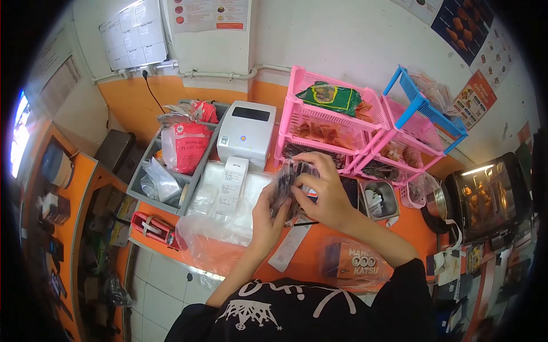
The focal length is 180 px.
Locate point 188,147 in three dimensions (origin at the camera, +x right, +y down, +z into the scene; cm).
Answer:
(-27.4, -7.5, 48.6)

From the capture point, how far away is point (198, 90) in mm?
697

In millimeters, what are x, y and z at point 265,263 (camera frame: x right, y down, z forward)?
(-40, 294, 505)

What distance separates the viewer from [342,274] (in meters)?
0.420

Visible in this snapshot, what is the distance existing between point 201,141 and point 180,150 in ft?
0.316

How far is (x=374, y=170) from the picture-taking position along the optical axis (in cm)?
66.5

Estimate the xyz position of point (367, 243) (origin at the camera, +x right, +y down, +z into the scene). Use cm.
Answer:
(17.0, 13.5, 27.8)

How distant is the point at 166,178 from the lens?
0.513m

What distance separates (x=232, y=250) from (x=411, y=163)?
80.2 centimetres

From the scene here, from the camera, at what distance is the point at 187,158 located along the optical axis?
1.626 ft

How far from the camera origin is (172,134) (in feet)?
1.512

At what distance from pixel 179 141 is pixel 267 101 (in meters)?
0.514

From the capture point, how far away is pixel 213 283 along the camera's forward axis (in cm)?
42.9

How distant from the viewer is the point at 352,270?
1.398 ft

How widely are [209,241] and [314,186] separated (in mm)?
346

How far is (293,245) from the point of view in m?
0.553

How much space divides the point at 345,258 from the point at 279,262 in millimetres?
203

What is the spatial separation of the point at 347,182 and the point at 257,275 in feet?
1.590
